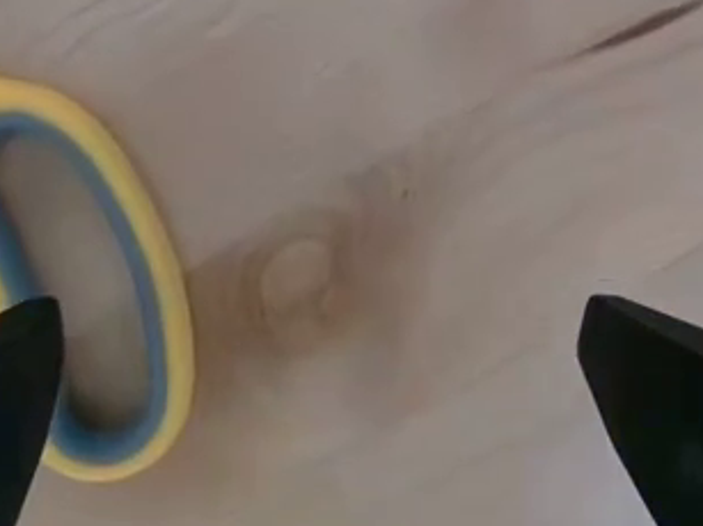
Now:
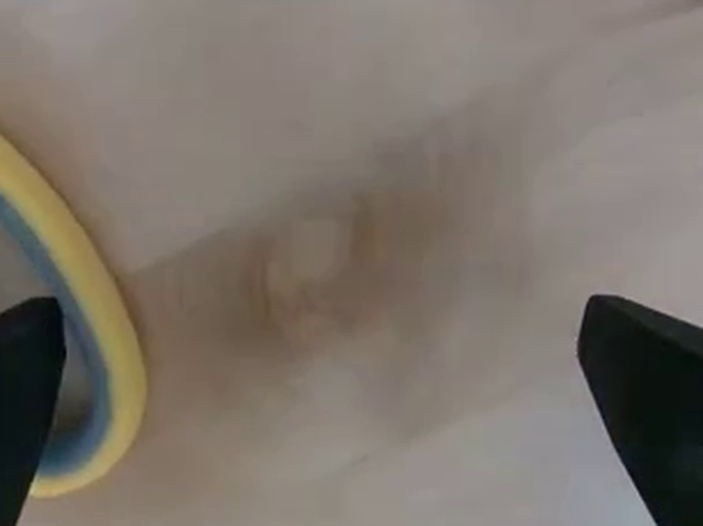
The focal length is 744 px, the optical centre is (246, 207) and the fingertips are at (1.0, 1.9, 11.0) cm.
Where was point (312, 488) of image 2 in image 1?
[312, 478]
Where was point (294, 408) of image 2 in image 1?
[293, 405]
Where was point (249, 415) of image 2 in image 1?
[258, 412]
